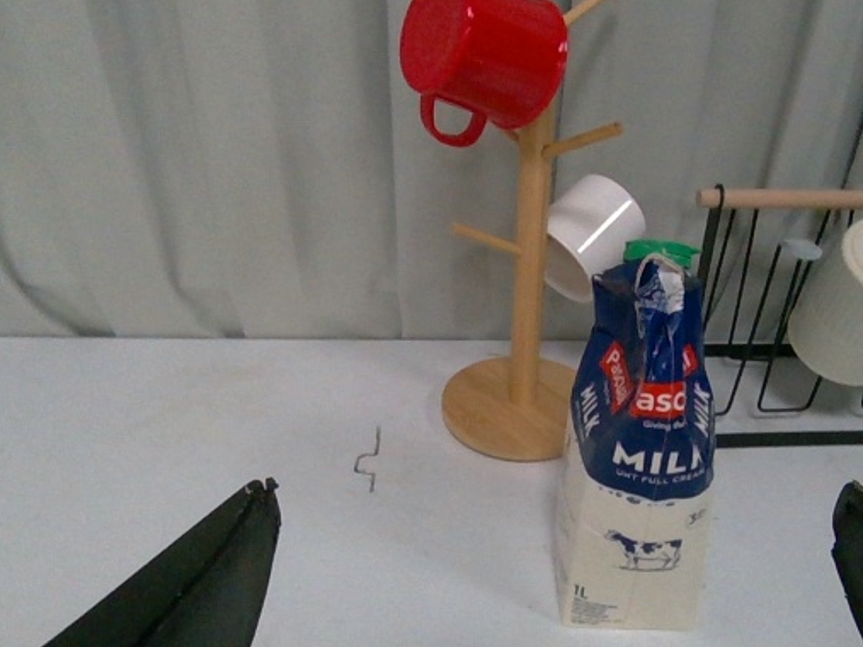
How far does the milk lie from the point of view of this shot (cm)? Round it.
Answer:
30 centimetres
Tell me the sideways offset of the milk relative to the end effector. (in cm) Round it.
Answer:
6 centimetres right
